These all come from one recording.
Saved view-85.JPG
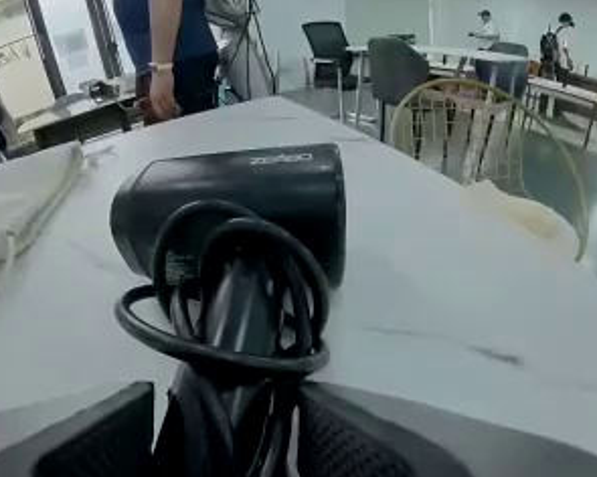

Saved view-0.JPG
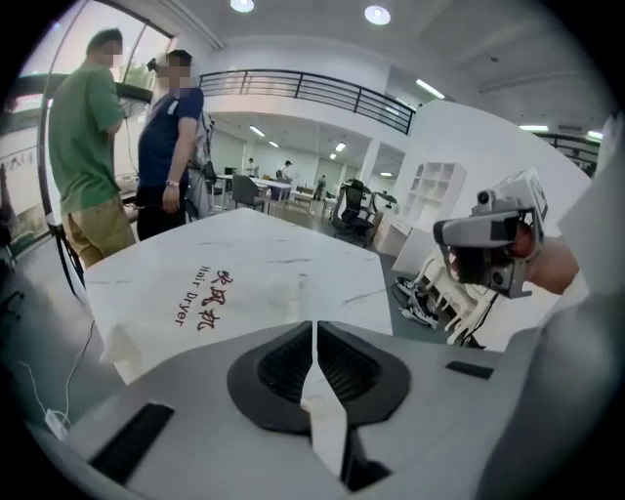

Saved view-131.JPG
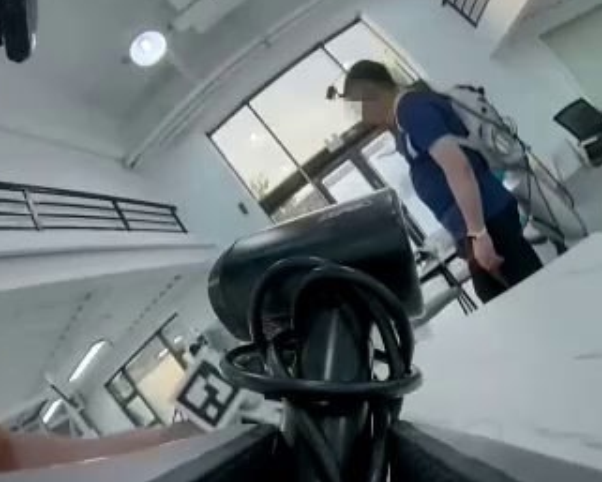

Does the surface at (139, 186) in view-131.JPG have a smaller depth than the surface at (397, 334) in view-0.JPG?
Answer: Nope.
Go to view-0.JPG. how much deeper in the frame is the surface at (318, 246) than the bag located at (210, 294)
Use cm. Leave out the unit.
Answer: 29.9
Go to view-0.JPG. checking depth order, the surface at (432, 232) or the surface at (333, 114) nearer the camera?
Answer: surface at (432, 232)
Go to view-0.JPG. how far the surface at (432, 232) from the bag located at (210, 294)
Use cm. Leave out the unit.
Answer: 269.8
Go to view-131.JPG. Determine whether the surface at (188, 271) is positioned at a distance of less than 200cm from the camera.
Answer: Nope.
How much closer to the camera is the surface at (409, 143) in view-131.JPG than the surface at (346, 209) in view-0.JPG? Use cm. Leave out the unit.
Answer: 162.1
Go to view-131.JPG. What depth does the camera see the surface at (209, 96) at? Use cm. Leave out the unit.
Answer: 463.3
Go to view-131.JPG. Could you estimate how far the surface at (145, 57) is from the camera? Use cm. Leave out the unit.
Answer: 352.9
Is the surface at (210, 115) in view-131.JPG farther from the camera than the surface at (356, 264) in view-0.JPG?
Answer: Yep.
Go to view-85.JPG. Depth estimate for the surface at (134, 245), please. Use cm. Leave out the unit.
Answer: 13.6
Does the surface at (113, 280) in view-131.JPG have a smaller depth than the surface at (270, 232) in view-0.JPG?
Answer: Nope.
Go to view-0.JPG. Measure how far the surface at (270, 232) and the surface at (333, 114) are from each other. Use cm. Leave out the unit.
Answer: 409.6
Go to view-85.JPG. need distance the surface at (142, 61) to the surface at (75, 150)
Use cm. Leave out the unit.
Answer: 70.2
